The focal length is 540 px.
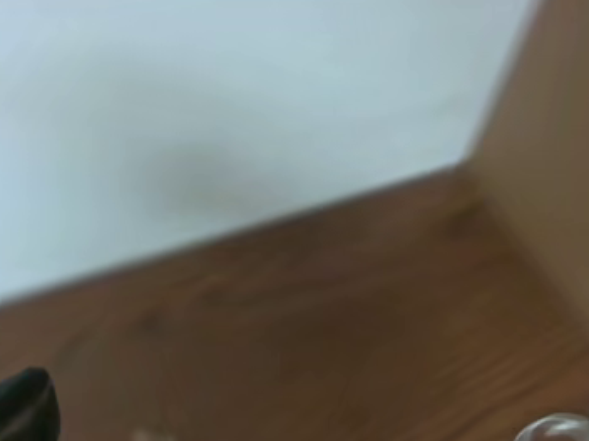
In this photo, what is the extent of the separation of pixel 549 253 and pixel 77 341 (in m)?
0.55

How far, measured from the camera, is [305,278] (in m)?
0.64

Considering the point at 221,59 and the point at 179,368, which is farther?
the point at 179,368

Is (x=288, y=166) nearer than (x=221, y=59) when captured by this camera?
No

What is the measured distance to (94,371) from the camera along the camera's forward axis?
0.55 m

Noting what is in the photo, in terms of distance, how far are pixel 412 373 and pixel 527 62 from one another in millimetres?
367

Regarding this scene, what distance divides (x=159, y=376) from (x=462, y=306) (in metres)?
0.35

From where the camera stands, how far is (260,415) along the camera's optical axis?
0.54 metres

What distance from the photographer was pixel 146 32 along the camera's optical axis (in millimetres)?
416

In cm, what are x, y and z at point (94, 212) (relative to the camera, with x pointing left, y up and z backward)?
(19.3, 0.7, -53.5)

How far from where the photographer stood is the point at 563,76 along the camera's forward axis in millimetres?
557

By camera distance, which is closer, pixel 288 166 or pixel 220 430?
pixel 220 430

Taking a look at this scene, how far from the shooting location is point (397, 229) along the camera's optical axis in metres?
0.69

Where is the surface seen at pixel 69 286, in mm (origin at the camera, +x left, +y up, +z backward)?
(245, -72, -603)

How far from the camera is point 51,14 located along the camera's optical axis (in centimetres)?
37.6

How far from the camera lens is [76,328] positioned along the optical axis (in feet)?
1.89

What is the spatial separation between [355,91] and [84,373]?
39.5 cm

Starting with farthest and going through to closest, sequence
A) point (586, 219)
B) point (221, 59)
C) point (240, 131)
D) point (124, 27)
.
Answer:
point (586, 219), point (240, 131), point (221, 59), point (124, 27)

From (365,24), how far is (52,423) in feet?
1.54

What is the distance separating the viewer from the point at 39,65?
0.40 meters

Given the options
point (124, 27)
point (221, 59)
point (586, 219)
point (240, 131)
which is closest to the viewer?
point (124, 27)

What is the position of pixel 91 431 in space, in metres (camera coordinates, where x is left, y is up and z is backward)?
(0.190, -0.198, -0.514)

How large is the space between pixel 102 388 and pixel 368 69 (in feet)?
1.35
